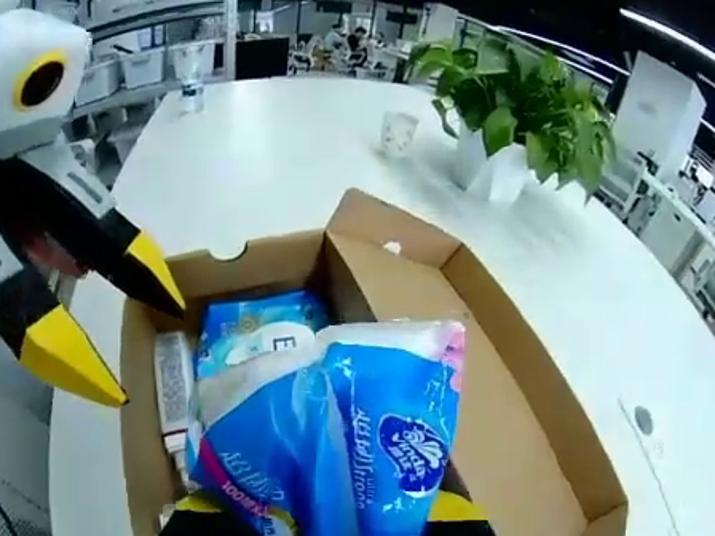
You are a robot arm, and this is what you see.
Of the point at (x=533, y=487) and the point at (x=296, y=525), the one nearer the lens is the point at (x=296, y=525).
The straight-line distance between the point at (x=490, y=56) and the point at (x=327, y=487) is 0.503 m.
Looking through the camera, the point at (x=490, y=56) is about 0.373 m away.
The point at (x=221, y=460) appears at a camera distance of 0.064 m.
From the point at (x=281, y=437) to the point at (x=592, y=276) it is 0.587 m.
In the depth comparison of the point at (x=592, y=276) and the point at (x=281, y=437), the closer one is the point at (x=281, y=437).
